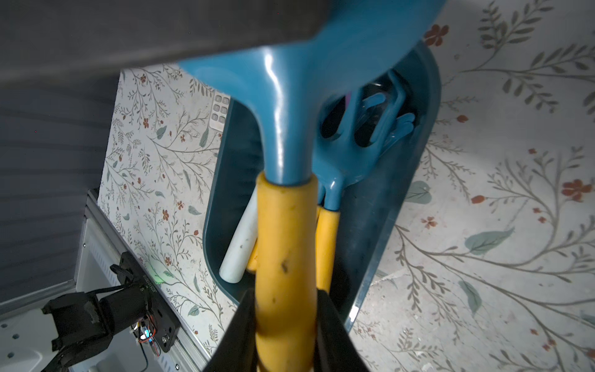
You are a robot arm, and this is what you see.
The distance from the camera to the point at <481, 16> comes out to 0.160 m.
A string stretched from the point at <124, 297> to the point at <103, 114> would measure 0.362 m.
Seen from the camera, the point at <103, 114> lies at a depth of 0.460 m.
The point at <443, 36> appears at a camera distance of 0.172 m.
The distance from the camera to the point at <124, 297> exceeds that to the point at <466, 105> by 0.198 m.
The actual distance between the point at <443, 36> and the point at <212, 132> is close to 0.276 m.
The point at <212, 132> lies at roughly 0.302 m from the camera.
